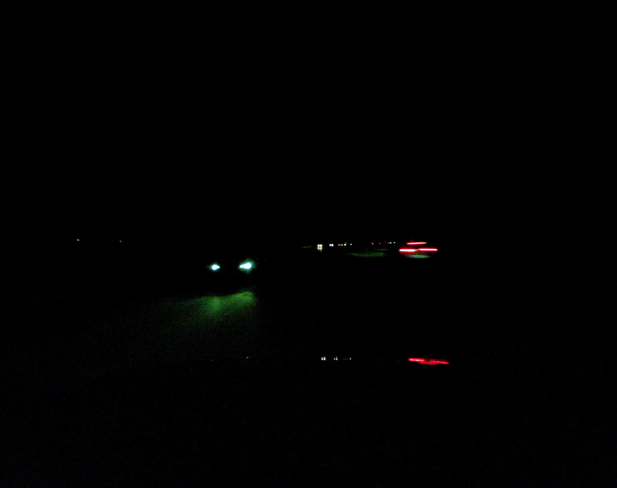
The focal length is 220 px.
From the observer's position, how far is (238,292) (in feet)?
25.8

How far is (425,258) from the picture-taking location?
467 inches

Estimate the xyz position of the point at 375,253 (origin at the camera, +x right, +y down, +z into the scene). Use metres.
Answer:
(7.80, 0.79, 25.54)

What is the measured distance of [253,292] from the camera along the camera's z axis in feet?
24.9

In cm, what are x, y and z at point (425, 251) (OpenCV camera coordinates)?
(636, 27, 1190)

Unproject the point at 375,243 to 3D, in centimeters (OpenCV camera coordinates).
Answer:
(1023, -47, 3345)

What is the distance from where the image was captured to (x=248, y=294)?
7435 millimetres

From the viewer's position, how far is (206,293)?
7739 mm

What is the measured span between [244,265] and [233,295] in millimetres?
2007

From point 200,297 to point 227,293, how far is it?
86cm

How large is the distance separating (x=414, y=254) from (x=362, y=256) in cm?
821

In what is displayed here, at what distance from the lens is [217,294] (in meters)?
7.64

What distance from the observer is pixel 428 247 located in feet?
39.5

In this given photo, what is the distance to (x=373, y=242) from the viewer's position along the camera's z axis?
3363 centimetres

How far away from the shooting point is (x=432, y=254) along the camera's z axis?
11.9 m
